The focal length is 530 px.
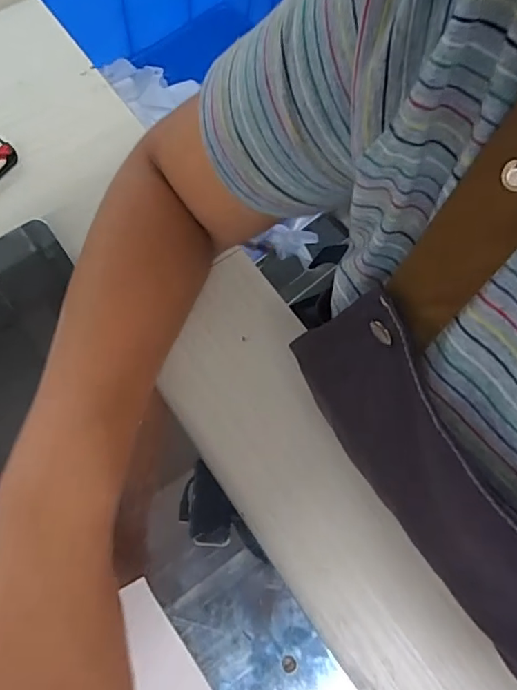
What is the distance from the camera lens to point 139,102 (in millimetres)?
632

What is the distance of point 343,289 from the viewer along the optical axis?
264 millimetres

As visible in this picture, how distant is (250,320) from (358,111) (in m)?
0.20

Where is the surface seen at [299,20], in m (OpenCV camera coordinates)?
(0.016, -0.137, 0.215)

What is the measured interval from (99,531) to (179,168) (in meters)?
0.20

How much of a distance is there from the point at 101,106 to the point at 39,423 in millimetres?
325

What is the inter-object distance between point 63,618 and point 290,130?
22.4 centimetres

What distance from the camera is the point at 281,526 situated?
1.116ft

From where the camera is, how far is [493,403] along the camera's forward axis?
8.75 inches

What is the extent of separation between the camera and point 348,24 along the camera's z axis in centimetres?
19.5

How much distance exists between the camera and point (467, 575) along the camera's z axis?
0.830 ft

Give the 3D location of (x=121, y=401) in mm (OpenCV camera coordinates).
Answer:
(-67, 26, 250)

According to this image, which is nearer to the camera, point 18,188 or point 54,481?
point 54,481

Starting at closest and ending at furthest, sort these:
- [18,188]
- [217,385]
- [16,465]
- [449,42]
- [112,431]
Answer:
1. [449,42]
2. [16,465]
3. [112,431]
4. [217,385]
5. [18,188]

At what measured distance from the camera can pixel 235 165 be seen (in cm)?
26.0

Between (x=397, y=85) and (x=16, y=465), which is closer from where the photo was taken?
(x=397, y=85)

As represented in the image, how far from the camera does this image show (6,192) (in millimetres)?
402

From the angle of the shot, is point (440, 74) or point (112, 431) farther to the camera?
point (112, 431)

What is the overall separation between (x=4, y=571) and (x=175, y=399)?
0.542 feet

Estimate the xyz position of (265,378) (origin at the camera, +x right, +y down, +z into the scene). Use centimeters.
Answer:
(0.2, 2.1, 37.3)

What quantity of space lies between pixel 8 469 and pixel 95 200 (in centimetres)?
26.4

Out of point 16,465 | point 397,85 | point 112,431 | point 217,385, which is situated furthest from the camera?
point 217,385

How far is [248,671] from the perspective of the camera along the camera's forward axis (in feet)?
0.99
